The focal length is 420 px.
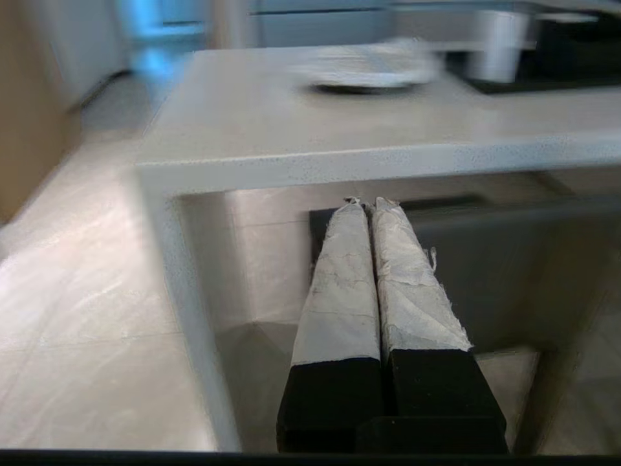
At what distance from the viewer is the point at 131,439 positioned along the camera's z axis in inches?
43.62

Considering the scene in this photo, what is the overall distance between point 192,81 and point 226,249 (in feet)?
1.018

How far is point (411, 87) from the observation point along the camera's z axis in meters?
0.670

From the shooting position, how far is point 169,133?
52.1 centimetres

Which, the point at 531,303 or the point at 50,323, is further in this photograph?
the point at 50,323

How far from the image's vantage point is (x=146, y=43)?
444.9 centimetres

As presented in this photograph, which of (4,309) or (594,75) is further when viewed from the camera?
(4,309)

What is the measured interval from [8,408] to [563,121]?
4.927ft

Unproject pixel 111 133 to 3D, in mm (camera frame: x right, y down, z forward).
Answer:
(-1352, -676, 2924)

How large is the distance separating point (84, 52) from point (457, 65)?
360.4 cm

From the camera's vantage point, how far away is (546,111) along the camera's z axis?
57.7cm

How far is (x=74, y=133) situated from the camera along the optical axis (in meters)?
2.794

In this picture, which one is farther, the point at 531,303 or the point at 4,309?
the point at 4,309

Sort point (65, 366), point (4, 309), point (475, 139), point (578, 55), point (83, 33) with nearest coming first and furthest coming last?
point (475, 139), point (578, 55), point (65, 366), point (4, 309), point (83, 33)

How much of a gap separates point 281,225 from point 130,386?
0.925 metres

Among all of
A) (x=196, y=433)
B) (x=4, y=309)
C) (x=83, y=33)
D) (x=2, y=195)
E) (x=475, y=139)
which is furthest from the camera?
(x=83, y=33)

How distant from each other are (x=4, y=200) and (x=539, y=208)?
227.0 cm

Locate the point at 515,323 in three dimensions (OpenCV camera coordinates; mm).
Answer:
(293, 129, 585)

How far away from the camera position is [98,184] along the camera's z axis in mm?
2343

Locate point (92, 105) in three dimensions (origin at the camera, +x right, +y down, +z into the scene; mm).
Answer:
(-1744, -1020, 3449)

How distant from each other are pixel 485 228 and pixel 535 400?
1.524 ft

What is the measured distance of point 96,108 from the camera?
3.384 metres

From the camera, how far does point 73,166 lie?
2542mm
